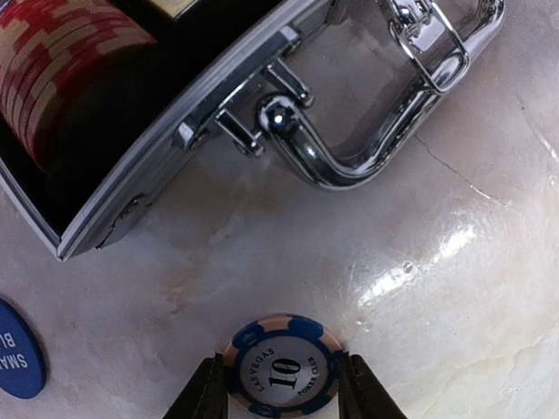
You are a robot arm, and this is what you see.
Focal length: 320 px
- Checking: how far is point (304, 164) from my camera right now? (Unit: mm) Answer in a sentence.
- It's roughly 72 mm from the lens.
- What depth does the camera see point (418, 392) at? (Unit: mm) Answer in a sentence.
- Point (418, 392) sits about 99 mm away.
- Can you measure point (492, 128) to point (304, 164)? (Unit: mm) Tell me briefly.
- Best guess: 73 mm.
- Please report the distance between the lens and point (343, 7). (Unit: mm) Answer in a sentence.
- Its depth is about 71 mm.
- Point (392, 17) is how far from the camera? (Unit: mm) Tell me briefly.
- 68 mm or so.
